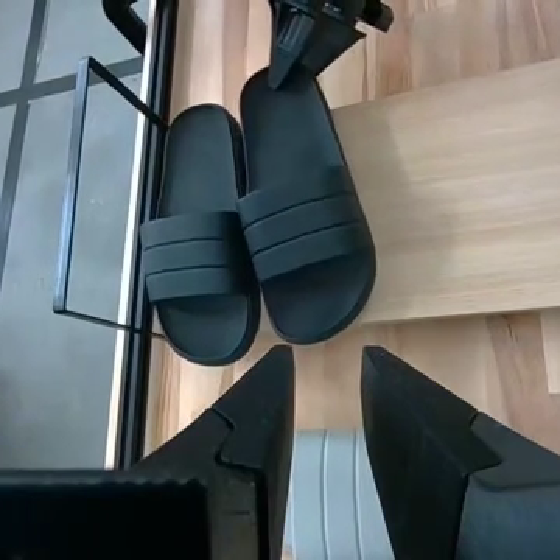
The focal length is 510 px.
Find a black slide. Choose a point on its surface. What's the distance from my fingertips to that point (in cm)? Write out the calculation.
Where the fingertips would meet: at (336, 372), depth ~ 11.0 cm
Black slide: at (201, 282), depth ~ 40.5 cm
Ahead = object depth - fingertip depth = 40.5 - 11.0 = 29.5 cm
Right of the fingertips ~ -8.1 cm
Down from the fingertips ~ -2.1 cm
Distance = sqrt(ahead**2 + right**2 + down**2) = sqrt(29.5**2 + (-8.1)**2 + (-2.1)**2) = 30.7 cm
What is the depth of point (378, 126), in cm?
44.3
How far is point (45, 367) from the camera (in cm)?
176.6
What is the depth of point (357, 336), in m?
0.450
